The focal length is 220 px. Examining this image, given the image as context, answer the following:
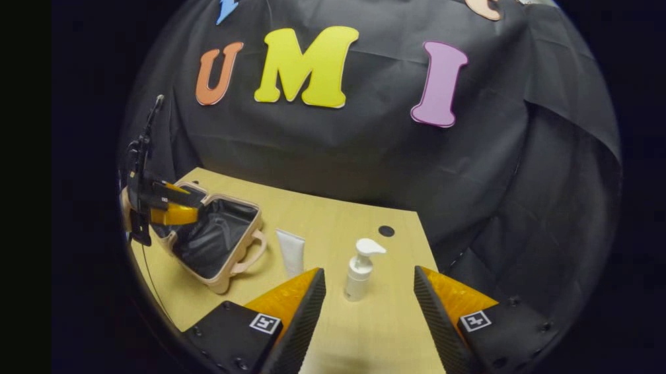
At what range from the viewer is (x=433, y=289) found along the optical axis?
0.10 metres

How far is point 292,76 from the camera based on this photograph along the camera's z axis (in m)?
0.65

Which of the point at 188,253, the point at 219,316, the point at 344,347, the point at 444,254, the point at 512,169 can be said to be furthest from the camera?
the point at 444,254

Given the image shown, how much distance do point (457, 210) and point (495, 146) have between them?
0.35 metres

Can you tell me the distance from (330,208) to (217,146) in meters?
0.58

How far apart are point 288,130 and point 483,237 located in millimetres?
1002

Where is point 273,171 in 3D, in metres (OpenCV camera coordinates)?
(-0.238, -0.069, 0.837)

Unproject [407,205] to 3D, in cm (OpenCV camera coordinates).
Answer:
(29.7, 8.2, 82.3)

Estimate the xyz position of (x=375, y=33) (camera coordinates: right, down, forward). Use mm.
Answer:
(109, -571, 530)

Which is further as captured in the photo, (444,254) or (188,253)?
(444,254)

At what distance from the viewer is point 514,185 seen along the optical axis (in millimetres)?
682

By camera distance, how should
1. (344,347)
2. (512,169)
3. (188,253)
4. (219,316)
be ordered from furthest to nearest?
(512,169) → (188,253) → (344,347) → (219,316)

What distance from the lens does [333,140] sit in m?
0.74

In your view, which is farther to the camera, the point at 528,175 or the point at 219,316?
the point at 528,175

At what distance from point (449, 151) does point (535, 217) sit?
481 millimetres

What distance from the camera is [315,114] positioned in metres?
0.71

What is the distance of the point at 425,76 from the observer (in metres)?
0.57

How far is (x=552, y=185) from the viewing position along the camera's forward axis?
1.629 ft

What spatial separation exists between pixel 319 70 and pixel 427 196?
2.159ft

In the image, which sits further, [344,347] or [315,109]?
[315,109]

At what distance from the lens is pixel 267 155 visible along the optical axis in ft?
2.64

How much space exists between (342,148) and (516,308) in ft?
2.38

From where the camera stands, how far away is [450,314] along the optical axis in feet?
0.24
